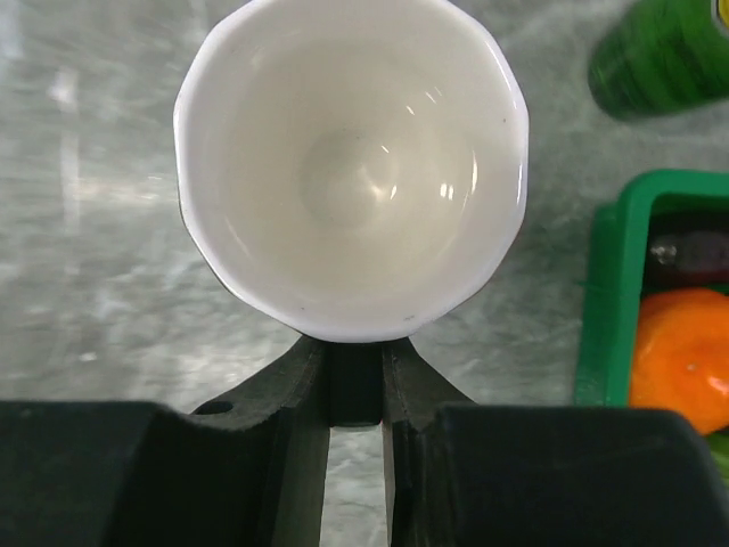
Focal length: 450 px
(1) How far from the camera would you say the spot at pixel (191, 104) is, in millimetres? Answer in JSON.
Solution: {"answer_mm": 96}
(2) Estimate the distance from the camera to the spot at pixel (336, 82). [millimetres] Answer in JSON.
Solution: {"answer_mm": 112}
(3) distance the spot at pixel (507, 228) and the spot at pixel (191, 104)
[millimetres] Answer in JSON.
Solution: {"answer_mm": 74}
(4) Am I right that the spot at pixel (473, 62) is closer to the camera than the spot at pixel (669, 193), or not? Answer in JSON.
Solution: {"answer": true}
